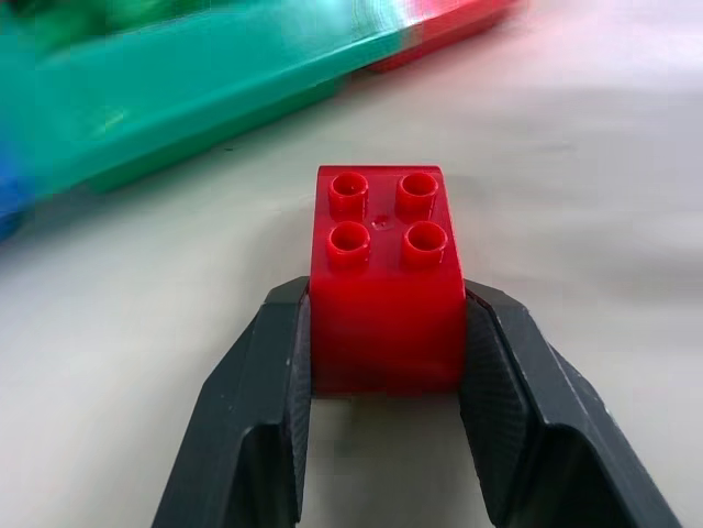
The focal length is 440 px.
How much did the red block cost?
The price of the red block cannot be determined from the photo.
How far is it from the spot at (387, 275) over to the point at (584, 387)? Tell me briefly.
roughly 0.040 metres
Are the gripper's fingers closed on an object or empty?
Closed on an object.
The point at (434, 376) or the point at (584, 387): which one is nearer the camera? Answer in a sentence.
The point at (584, 387) is nearer the lens.
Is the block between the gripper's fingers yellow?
No, the block between the gripper's fingers is red.
